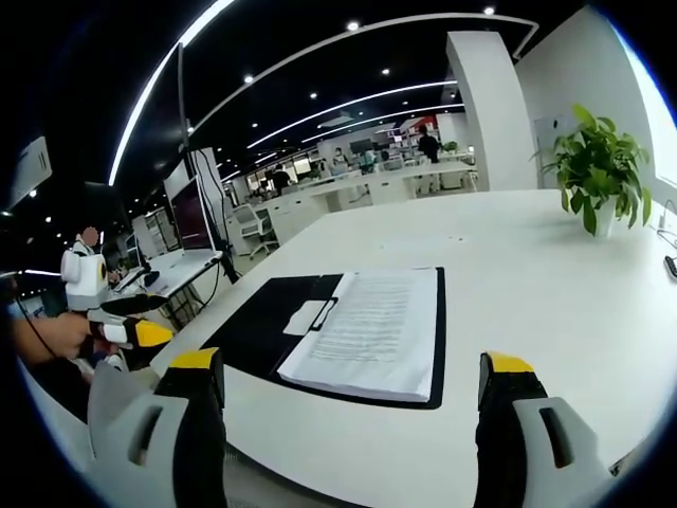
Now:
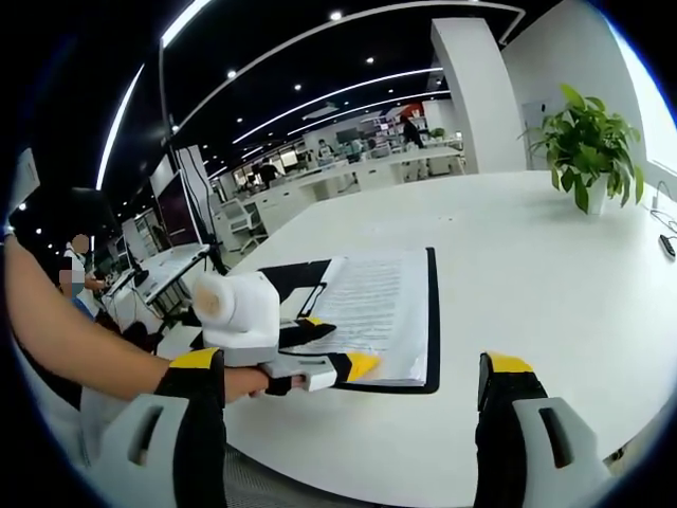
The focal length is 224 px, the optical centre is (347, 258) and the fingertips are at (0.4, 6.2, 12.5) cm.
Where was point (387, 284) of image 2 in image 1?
[397, 302]
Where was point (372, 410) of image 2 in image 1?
[376, 422]
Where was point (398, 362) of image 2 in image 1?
[404, 376]
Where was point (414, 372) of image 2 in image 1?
[419, 388]
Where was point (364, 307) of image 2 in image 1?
[373, 323]
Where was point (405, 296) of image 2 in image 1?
[414, 314]
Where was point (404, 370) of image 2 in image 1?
[409, 385]
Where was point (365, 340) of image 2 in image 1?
[373, 353]
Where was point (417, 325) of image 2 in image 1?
[424, 342]
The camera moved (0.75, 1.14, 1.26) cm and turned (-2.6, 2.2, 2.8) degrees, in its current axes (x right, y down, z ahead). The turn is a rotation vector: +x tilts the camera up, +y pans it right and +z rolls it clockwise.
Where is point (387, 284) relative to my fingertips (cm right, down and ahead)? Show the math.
In image 1: (397, 302)
Lens distortion: small
Without the rotation = (397, 302) rotated by (2.6, -2.2, -2.8) degrees = (390, 289)
Parallax in y = 289 - 284 = 5 px, too small to triangulate
Depth by eye ≈ 37.1 cm
Right of the camera = (x - centre x) × depth / focal length = (387 - 347) × 37.1 / 224 = 6.6 cm
Down from the camera = (y - centre y) × depth / focal length = (284 - 258) × 37.1 / 224 = 4.3 cm
From the fingertips = (right, down, depth) - fingertips = (6.6, 4.3, 37.1) - (0.4, 6.2, 12.5) = (6.2, -1.9, 24.6) cm
Between the fingers? no
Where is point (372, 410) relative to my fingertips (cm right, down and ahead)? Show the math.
In image 1: (376, 422)
Lens distortion: too large to triangulate
Depth by eye ≈ 19.8 cm
Right of the camera ≈ 2.7 cm
Down from the camera ≈ 16.1 cm
From the fingertips = (right, down, depth) - fingertips = (2.7, 16.1, 19.8) - (0.4, 6.2, 12.5) = (2.3, 9.9, 7.3) cm
Between the fingers? no
